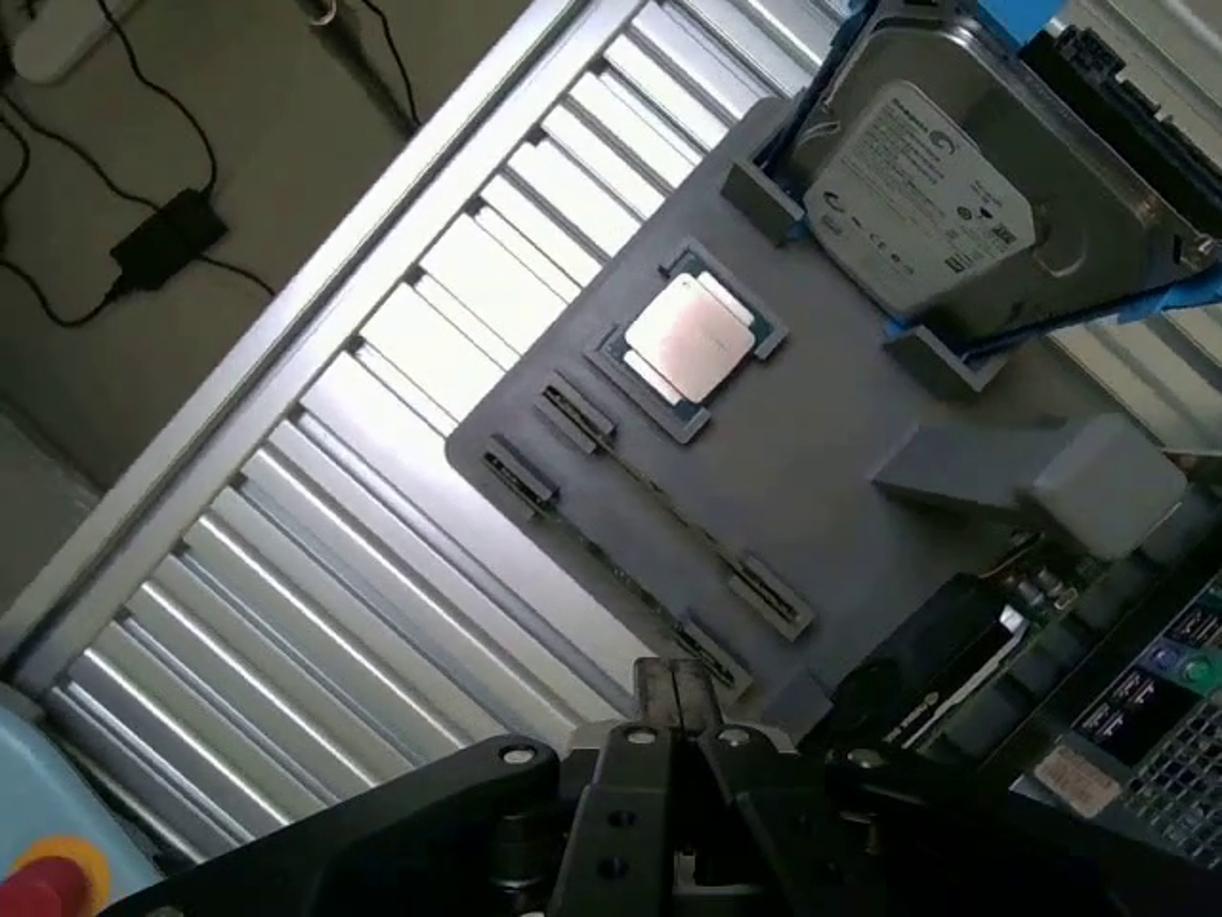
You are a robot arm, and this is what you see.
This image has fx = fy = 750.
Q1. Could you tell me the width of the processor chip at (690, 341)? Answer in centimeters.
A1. 4.2 cm

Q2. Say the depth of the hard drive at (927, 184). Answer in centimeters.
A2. The hard drive at (927, 184) sits about 22.0 cm away.

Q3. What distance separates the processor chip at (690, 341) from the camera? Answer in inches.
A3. The camera is 11.9 in from the processor chip at (690, 341).

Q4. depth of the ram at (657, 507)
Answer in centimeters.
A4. That's 31.9 cm.

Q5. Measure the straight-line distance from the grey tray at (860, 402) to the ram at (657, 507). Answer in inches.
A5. roughly 3.8 in

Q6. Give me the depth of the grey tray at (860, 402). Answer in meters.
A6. Maybe 0.316 m.

